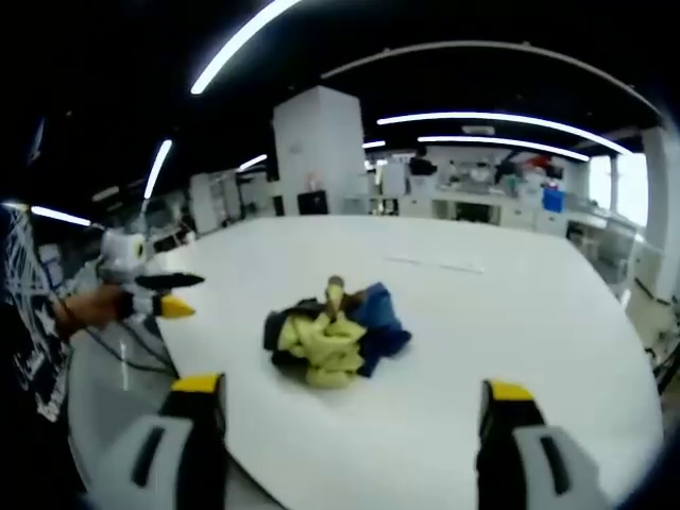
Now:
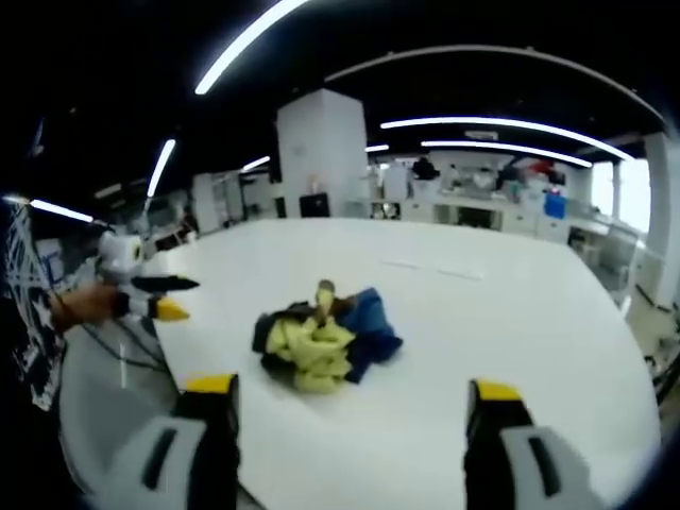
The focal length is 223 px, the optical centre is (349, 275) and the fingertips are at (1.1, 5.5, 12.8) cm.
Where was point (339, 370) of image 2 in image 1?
[351, 364]
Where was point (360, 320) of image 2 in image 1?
[370, 314]
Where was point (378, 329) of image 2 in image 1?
[387, 324]
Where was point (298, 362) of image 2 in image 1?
[310, 358]
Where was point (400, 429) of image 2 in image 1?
[413, 422]
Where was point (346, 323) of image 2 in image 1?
[357, 318]
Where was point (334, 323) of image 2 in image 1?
[344, 318]
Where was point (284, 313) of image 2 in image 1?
[294, 310]
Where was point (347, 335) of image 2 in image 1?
[359, 329]
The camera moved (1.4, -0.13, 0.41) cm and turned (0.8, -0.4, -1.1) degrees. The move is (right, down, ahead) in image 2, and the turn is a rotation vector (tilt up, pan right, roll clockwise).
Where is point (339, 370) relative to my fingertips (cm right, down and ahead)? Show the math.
Match in image 1: (351, 364)
Lens distortion: small
Without the rotation = (351, 364) rotated by (-0.8, 0.4, 1.1) degrees = (351, 368)
Shift in x = 351 - 339 = 12 px
Pixels from centre = 351 - 349 = 2 px
Depth = (focal length * move right - pixels from centre * move ahead) / shift = (223 * 1.4 - 2 * 0.41) / 12 = (312.2 - 0.82) / 12 = 311.38 / 12 = 25.9 cm
Right of the camera ≈ -1.2 cm
Down from the camera ≈ 11.7 cm
Offset = (right, down, depth) - fingertips = (-1.2, 11.7, 25.9) - (1.1, 5.5, 12.8) = (-2.3, 6.2, 13.1) cm
Between the fingers? no
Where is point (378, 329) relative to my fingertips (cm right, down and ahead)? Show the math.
Match in image 1: (387, 324)
Lens distortion: small
Without the rotation = (387, 324) rotated by (-0.8, 0.4, 1.1) degrees = (388, 328)
Shift in x = 388 - 378 = 10 px
Pixels from centre = 388 - 349 = 39 px
Depth = (focal length * move right - pixels from centre * move ahead) / shift = (223 * 1.4 - 39 * 0.41) / 10 = (312.2 - 15.99) / 10 = 296.21 / 10 = 29.6 cm
Right of the camera ≈ 4.0 cm
Down from the camera ≈ 7.4 cm
Offset = (right, down, depth) - fingertips = (4.0, 7.4, 29.6) - (1.1, 5.5, 12.8) = (2.9, 1.9, 16.8) cm
Between the fingers? no
